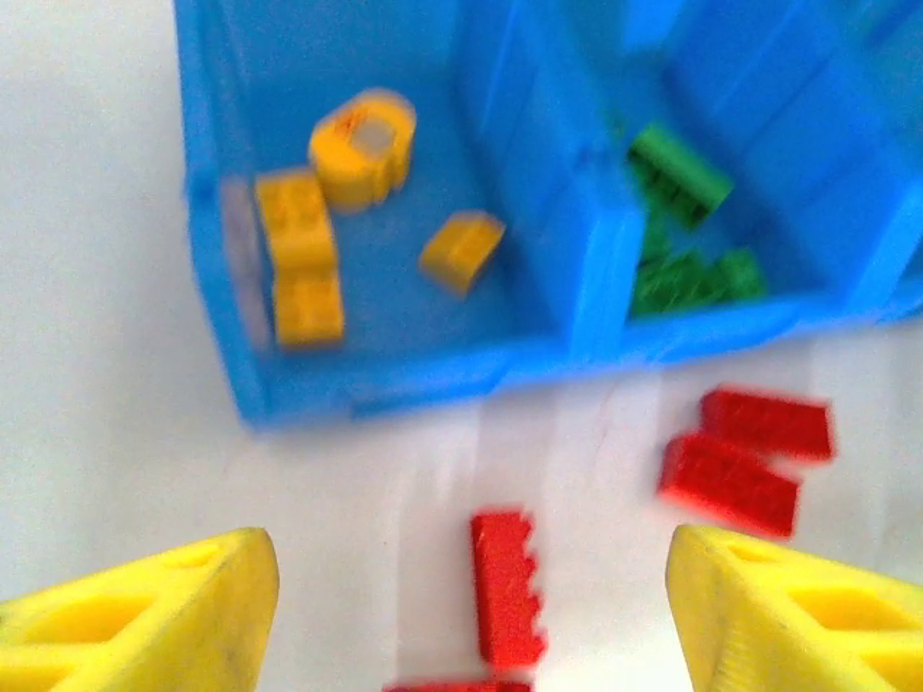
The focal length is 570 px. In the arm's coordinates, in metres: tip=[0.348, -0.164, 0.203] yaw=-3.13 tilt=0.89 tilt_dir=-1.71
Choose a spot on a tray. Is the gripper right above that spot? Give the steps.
Tray: pixel (433, 372)
Spot straight below the gripper: (400, 584)
Offset right in the picture ~ 0.008 m
Offset up in the picture ~ 0.083 m
Picture right, in the arm's axes = (cos(yaw), sin(yaw)) = (cos(-3.13), sin(-3.13)) = (-1.000, -0.012)
Picture up, in the arm's axes = (-sin(yaw), cos(yaw)) = (0.012, -1.000)
Move = offset right * picture right + offset up * picture up = 0.008 * (-1.000, -0.012) + 0.083 * (0.012, -1.000) = (-0.007, -0.083) m
Goal = tip + move = (0.348, -0.164) + (-0.007, -0.083) = (0.341, -0.247) m
Distance to move = sqrt((-0.007)**2 + (-0.083)**2) = 0.083 m
Lined up (within 0.02 m)? 0.083 >= 0.02, so no
